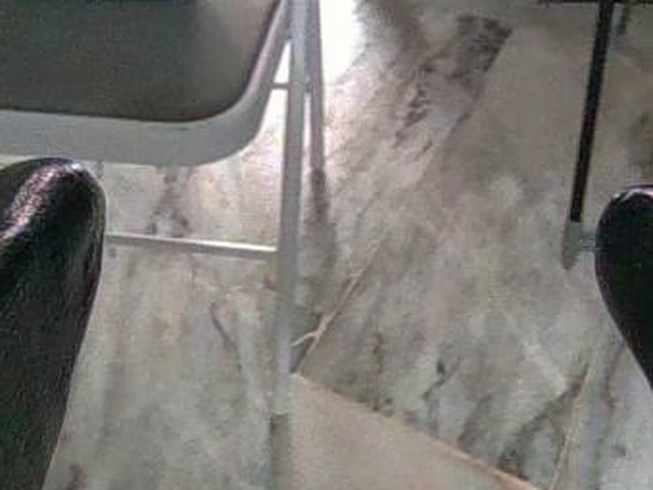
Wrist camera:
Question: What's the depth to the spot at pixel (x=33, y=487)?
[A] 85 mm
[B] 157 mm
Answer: A

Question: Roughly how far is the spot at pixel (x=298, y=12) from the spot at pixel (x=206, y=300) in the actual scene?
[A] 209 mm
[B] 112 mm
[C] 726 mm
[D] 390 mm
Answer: D

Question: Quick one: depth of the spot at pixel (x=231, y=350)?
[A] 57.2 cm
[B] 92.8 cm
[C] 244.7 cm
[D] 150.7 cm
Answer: B

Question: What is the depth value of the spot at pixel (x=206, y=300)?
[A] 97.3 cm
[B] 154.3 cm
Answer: A

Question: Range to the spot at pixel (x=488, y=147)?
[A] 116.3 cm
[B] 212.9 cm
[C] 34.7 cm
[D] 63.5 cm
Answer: A

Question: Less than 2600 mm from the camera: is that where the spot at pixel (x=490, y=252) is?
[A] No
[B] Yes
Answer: B

